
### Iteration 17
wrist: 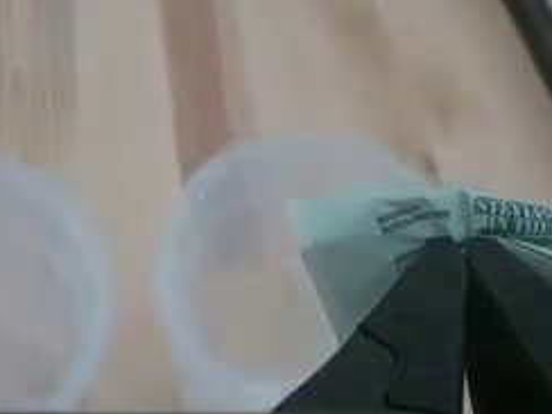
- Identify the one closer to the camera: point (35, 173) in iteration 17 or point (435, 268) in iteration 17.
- point (435, 268) in iteration 17

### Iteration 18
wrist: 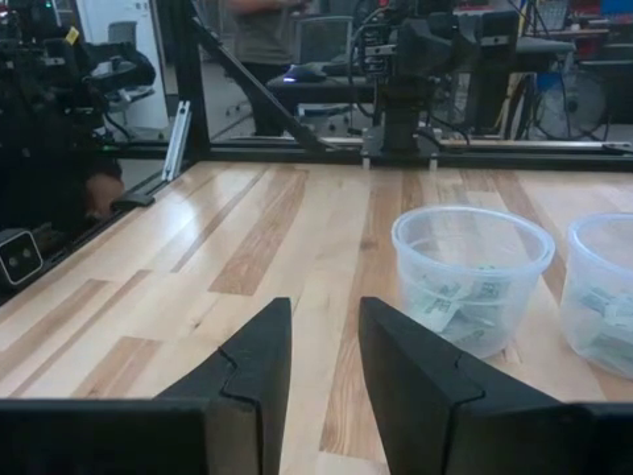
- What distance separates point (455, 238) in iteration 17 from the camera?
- 10.6 centimeters
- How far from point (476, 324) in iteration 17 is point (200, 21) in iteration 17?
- 34.7 centimeters
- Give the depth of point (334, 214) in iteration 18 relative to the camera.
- 55.9 centimeters
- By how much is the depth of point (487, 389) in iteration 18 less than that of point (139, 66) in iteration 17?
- 31.8 centimeters
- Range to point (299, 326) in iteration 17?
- 31.7 centimeters
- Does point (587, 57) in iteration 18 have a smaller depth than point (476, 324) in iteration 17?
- no
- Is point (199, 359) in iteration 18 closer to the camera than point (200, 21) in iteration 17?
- yes
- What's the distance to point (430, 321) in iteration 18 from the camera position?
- 30.8 centimeters
